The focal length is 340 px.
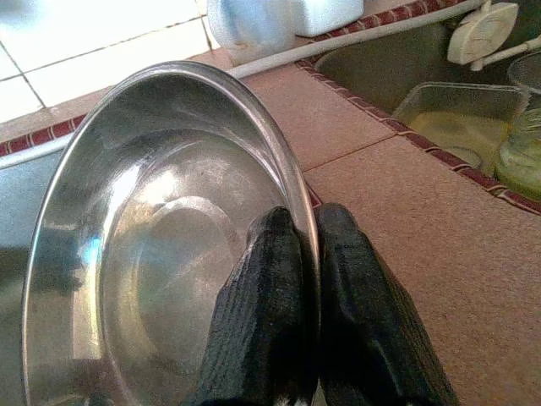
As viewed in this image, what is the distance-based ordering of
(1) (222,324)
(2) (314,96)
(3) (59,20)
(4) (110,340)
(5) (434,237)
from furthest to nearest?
(3) (59,20), (2) (314,96), (4) (110,340), (5) (434,237), (1) (222,324)

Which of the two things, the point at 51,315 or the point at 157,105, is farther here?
the point at 51,315

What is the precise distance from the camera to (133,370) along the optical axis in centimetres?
16.1

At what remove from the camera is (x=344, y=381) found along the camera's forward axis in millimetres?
62

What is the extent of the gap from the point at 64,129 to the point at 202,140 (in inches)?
8.97

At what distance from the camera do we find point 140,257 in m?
0.172

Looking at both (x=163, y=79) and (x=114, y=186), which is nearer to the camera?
(x=163, y=79)

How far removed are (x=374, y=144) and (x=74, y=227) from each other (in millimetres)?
176

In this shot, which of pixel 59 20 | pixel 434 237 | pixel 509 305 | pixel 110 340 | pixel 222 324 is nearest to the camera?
pixel 222 324

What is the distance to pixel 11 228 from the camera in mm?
315

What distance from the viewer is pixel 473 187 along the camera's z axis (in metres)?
0.163

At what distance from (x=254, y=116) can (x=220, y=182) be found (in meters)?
0.057

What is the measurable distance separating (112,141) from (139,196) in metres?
0.030

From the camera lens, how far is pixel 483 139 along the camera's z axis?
0.348 metres

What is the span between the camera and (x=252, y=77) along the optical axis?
0.313 m

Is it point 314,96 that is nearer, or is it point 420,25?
point 314,96

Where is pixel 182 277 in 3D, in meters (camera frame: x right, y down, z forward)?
(-0.039, 0.035, 0.151)

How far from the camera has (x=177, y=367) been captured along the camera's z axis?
0.146 m

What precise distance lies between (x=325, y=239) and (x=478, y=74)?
437mm

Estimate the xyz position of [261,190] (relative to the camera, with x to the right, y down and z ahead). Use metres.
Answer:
(-0.003, -0.003, 0.123)

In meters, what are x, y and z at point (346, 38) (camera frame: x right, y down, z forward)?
(0.072, -0.152, 0.322)

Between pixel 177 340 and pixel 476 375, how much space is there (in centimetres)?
11.4

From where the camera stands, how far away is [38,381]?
16.0 centimetres
